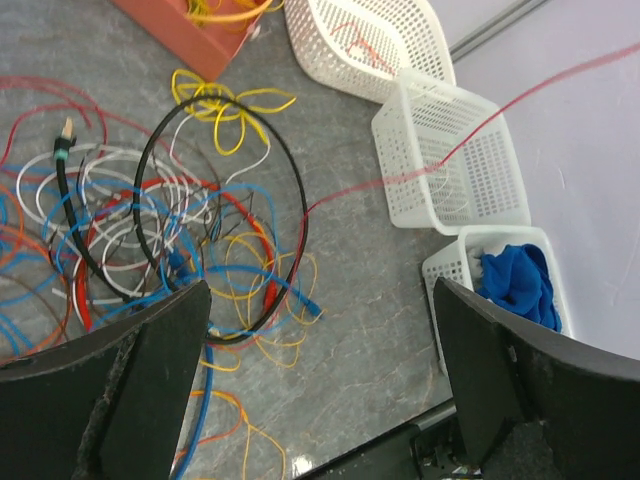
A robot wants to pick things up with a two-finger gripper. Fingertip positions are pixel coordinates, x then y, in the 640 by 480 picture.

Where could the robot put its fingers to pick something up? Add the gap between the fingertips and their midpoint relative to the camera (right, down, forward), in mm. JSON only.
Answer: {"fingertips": [[240, 306], [290, 310]], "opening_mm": 66, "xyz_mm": [-69, 77, 453]}

